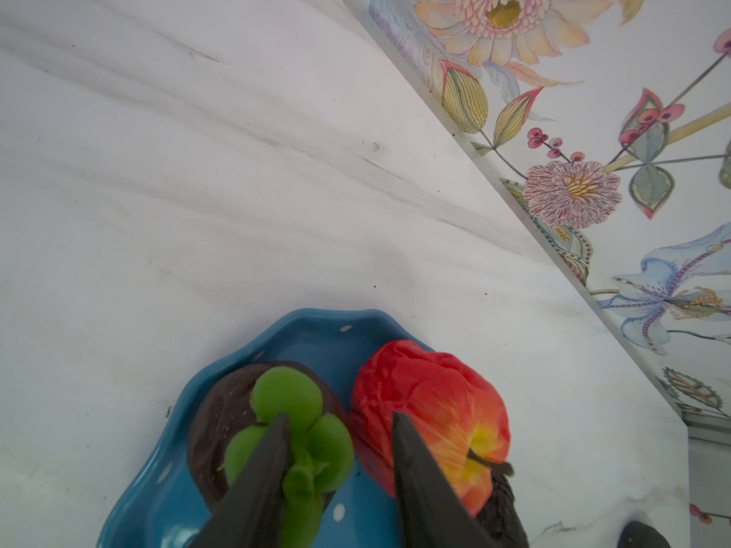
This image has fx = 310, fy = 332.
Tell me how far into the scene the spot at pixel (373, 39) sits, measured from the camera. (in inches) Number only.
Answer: 9.6
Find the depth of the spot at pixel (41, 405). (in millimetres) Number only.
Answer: 109
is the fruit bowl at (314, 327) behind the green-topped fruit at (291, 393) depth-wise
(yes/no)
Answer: yes
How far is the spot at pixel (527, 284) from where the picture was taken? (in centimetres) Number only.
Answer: 31.5
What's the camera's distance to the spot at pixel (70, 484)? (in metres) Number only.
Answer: 0.111
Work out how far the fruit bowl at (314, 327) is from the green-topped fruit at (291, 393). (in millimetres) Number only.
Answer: 63
